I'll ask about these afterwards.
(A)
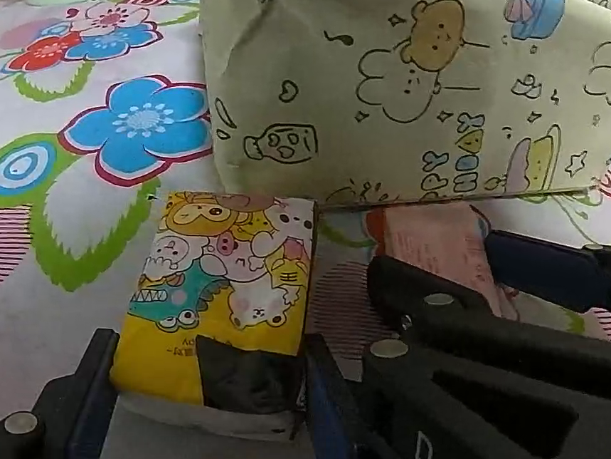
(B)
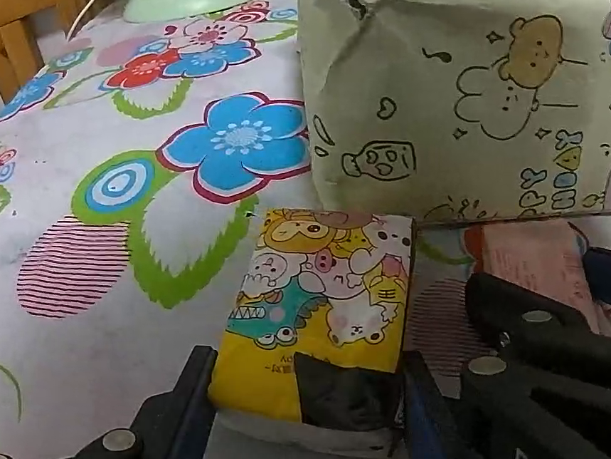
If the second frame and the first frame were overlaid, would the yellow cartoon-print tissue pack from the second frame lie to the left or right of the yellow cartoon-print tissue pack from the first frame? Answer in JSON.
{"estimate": "right"}
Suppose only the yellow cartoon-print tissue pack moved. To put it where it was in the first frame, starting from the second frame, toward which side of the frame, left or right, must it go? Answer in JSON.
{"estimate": "left"}
